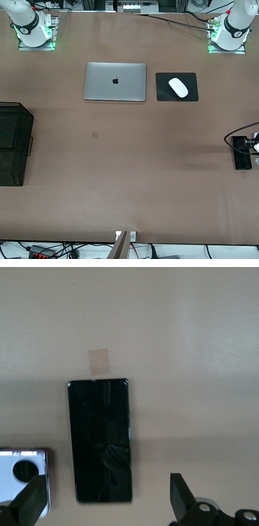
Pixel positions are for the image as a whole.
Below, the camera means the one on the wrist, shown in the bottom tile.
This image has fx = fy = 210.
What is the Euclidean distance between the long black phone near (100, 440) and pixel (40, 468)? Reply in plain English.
Pixel (40, 468) lies at a distance from the long black phone near (100, 440) of about 0.082 m.
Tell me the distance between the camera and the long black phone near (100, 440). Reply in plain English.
In this image, the depth of the long black phone near (100, 440) is roughly 0.250 m.
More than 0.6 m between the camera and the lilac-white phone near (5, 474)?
nope
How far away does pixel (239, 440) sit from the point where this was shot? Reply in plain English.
The camera sees pixel (239, 440) at a depth of 0.267 m.
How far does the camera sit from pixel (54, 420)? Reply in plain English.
The depth at pixel (54, 420) is 0.257 m.
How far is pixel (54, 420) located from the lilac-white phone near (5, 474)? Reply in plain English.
distance from pixel (54, 420) to the lilac-white phone near (5, 474) is roughly 0.089 m
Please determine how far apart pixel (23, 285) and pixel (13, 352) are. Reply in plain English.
Straight-line distance, pixel (23, 285) to pixel (13, 352): 0.077 m.
